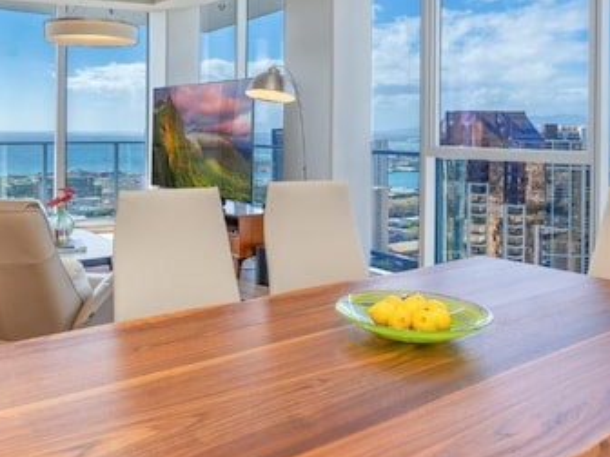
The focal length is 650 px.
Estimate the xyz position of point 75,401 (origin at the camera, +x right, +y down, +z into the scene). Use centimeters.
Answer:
(-45, 34, 125)

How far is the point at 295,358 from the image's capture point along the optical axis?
1541mm

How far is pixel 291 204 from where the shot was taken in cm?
255

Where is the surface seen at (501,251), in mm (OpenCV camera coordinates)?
(1281, 139, 4484)

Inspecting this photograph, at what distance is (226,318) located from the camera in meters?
1.83

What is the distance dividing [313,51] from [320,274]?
277cm

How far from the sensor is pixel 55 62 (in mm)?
6680

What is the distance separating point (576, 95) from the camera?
13.0ft

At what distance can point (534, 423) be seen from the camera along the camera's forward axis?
1268 mm

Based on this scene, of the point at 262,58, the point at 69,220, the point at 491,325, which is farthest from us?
the point at 262,58

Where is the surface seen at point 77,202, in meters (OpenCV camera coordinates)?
(-2.58, -0.30, 7.11)

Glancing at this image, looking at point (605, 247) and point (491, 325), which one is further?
point (605, 247)

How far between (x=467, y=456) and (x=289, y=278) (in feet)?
4.75

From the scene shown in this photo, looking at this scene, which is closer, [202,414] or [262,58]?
[202,414]

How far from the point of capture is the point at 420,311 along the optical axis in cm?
166

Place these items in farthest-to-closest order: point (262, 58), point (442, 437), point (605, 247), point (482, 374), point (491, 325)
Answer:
point (262, 58) → point (605, 247) → point (491, 325) → point (482, 374) → point (442, 437)

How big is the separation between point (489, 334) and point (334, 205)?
1024 mm

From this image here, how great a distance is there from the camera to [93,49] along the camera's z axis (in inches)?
272

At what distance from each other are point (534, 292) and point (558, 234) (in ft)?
6.92

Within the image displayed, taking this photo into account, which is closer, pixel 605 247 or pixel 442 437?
pixel 442 437

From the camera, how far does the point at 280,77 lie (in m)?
4.14

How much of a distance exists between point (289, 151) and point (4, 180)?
336cm

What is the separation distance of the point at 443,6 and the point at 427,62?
407 millimetres
